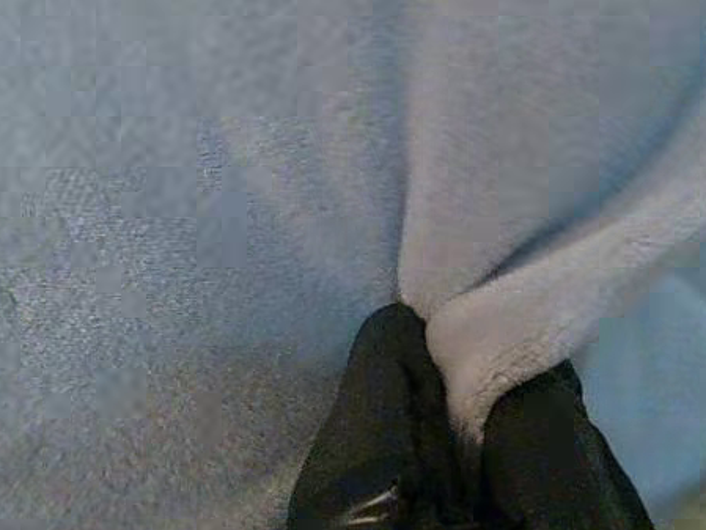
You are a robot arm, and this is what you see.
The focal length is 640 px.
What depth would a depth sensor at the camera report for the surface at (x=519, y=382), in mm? 70 mm
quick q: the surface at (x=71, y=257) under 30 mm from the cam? No
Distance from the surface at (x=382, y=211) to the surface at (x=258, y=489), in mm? 42 mm
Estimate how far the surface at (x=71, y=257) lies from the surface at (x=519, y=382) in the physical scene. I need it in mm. 58 mm
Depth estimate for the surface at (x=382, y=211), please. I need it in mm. 88 mm
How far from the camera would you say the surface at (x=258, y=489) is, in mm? 88 mm
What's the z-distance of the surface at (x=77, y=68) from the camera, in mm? 77 mm
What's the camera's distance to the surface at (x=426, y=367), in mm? 76 mm
